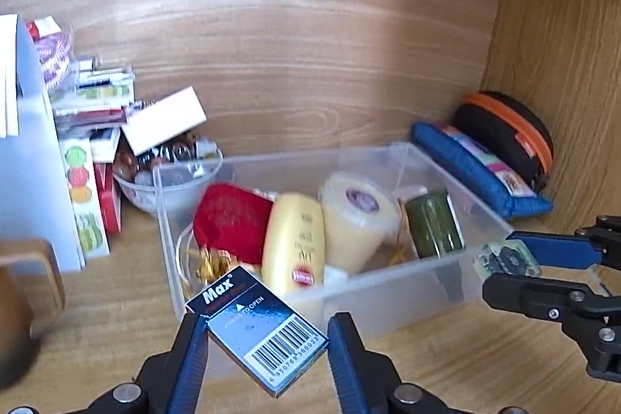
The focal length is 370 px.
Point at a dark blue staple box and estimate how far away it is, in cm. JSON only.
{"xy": [256, 338], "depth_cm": 11.9}
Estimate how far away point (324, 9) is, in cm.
35.2
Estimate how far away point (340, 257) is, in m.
0.27
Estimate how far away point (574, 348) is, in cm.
24.3
